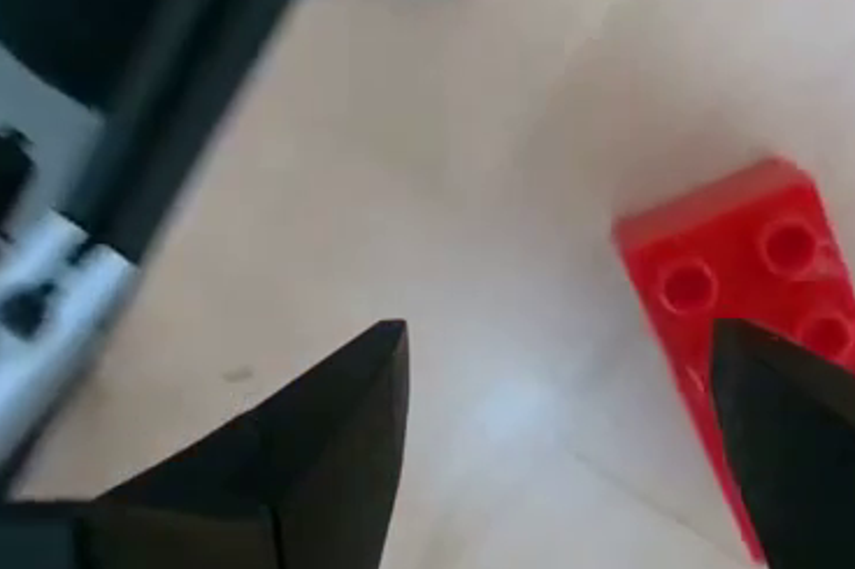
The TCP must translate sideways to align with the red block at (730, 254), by 1.1 in right.
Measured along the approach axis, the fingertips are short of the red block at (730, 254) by 0.5 in.
